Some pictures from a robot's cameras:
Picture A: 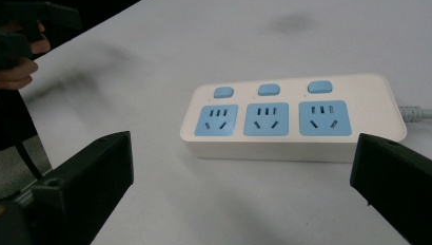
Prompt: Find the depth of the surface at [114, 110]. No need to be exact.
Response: 30 cm

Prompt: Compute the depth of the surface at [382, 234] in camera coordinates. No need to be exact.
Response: 14 cm

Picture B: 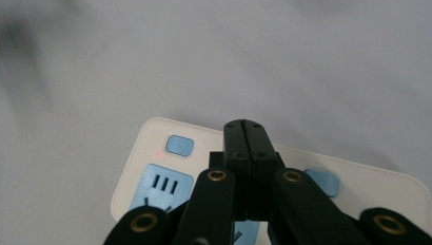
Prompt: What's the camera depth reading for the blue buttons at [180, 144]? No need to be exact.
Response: 15 cm

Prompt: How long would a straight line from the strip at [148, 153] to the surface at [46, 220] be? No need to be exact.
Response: 11 cm

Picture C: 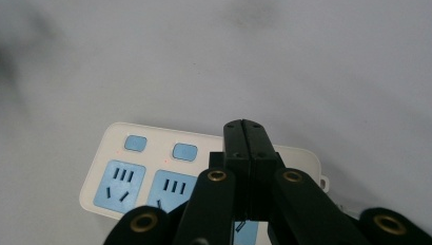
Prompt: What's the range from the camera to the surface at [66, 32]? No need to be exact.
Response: 30 cm

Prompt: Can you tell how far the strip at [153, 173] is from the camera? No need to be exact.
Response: 16 cm

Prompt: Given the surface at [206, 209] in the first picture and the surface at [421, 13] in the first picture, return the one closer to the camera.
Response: the surface at [206, 209] in the first picture

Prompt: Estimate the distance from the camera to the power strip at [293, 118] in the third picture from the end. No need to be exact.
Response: 18 cm

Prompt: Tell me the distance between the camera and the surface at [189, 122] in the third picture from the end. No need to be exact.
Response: 21 cm

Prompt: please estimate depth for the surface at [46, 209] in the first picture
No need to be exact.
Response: 6 cm

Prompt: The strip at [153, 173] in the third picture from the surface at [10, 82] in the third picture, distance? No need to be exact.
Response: 26 cm

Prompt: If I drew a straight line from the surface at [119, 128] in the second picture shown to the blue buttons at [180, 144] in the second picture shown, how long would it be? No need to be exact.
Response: 8 cm

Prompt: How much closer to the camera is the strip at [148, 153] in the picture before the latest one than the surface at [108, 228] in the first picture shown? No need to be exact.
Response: 4 cm

